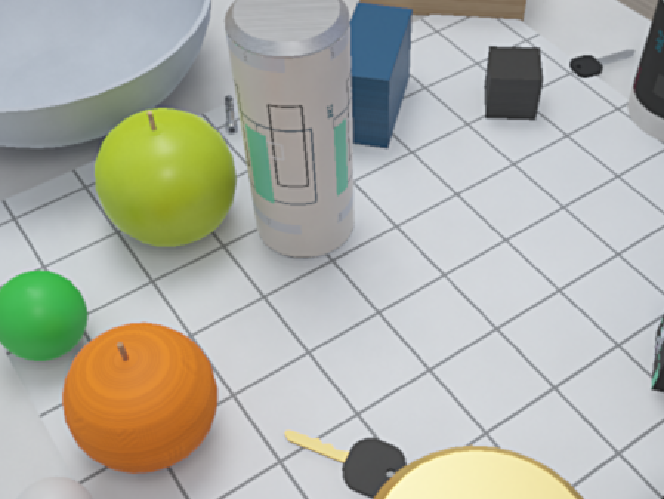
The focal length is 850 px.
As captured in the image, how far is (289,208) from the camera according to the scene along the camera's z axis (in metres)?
0.420

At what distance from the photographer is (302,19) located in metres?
0.362

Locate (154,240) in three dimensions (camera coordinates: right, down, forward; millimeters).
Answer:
(-89, -4, 435)

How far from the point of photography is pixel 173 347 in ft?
1.157

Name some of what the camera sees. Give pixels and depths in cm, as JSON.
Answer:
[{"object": "key", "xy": [593, 64], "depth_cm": 54.8}]

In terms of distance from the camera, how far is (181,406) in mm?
342

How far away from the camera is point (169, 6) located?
562 millimetres

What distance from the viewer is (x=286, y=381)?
1.324 feet

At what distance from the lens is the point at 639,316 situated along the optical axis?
0.420m

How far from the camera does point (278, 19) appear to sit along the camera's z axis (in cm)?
36.3
